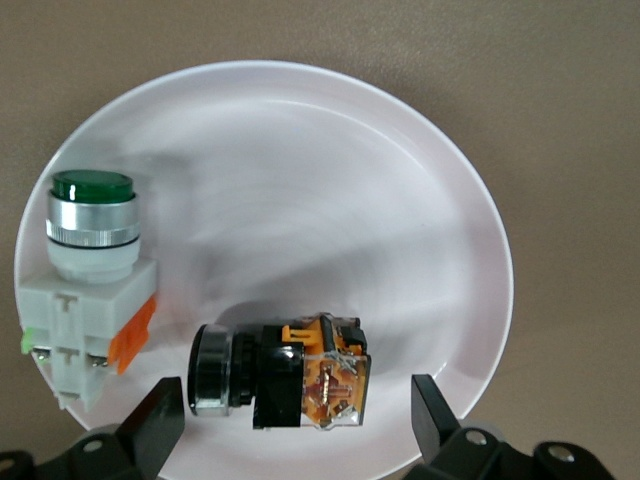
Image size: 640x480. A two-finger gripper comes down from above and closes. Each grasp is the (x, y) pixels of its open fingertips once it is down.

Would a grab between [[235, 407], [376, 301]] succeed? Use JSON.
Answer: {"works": true}

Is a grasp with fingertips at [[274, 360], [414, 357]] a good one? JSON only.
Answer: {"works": false, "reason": "finger_hits_object"}

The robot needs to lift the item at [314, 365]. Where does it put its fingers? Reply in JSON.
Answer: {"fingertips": [[180, 355], [386, 357]]}

